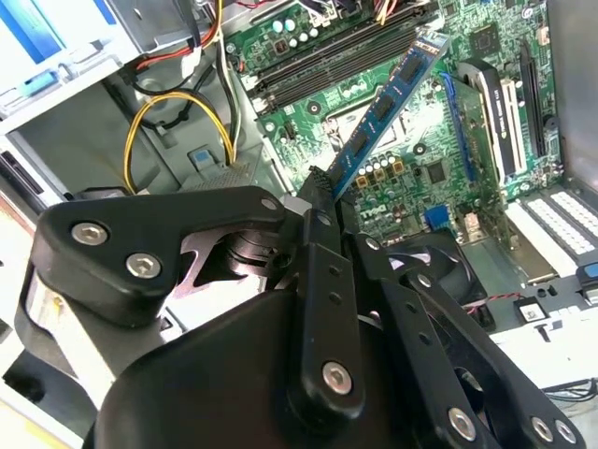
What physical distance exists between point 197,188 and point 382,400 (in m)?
0.289

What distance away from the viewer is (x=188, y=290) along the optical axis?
0.096 m

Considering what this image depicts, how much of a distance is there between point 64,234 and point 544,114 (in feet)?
1.234

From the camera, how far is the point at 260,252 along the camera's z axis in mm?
112

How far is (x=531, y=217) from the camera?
34.0 centimetres

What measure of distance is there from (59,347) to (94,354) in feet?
0.072

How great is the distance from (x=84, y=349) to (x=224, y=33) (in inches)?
11.54

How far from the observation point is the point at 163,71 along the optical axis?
12.65 inches

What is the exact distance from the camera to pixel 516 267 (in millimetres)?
301

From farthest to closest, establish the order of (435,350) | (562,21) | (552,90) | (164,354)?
(552,90) > (562,21) > (435,350) > (164,354)

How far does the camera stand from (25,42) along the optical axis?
0.165 meters

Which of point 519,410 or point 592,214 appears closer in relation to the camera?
point 519,410

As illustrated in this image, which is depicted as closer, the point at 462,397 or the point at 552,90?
the point at 462,397

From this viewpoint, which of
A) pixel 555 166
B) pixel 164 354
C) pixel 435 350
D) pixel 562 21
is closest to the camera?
pixel 164 354

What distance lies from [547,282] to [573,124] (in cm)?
14.0

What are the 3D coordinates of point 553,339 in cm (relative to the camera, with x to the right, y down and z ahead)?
(17.2, 7.8, 24.5)

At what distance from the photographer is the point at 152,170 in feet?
1.114

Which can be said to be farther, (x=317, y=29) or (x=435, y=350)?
(x=317, y=29)

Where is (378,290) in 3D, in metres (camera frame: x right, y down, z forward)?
(0.021, 0.018, 0.098)

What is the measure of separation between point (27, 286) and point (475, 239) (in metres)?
0.357

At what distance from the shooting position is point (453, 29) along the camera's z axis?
0.291 m

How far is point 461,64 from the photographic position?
274mm

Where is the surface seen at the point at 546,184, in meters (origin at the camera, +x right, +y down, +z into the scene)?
(0.243, -0.037, 0.359)
